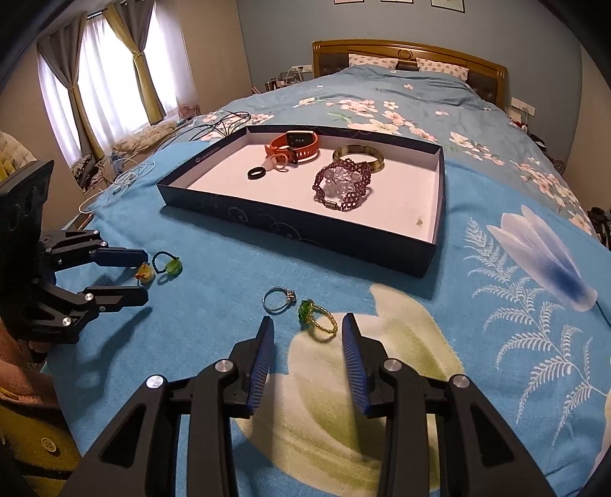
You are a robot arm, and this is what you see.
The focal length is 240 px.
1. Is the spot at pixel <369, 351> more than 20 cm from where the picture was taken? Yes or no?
no
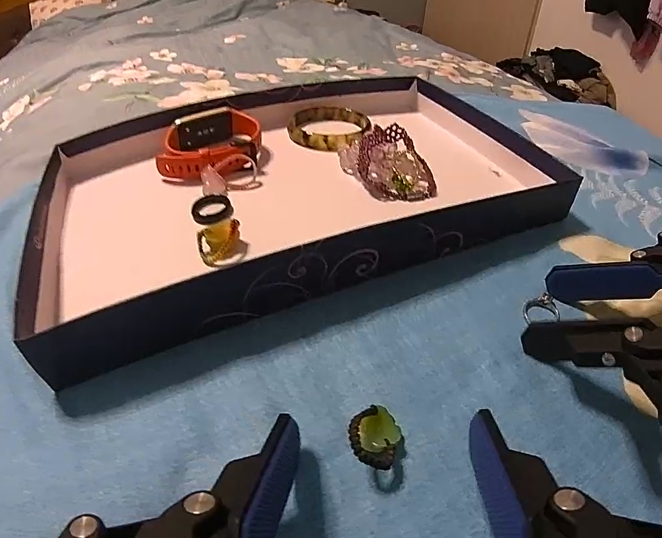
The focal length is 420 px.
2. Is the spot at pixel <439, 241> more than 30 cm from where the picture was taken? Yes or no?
no
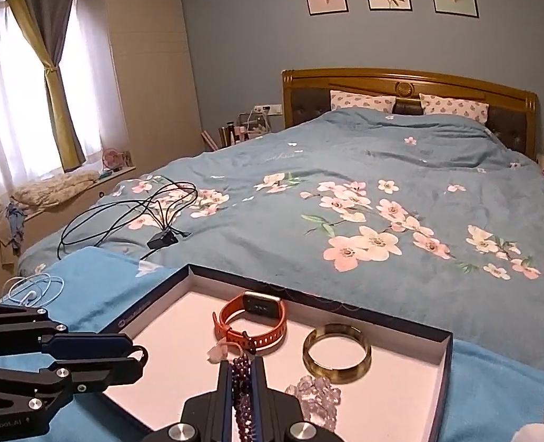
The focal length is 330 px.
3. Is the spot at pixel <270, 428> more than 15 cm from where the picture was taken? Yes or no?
no
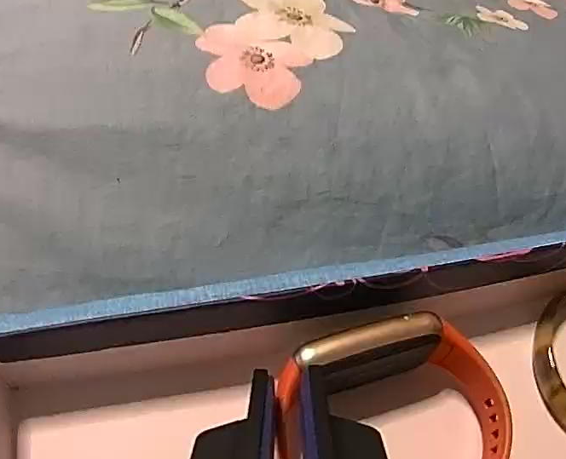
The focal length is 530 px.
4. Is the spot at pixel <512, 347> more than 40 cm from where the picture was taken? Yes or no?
no
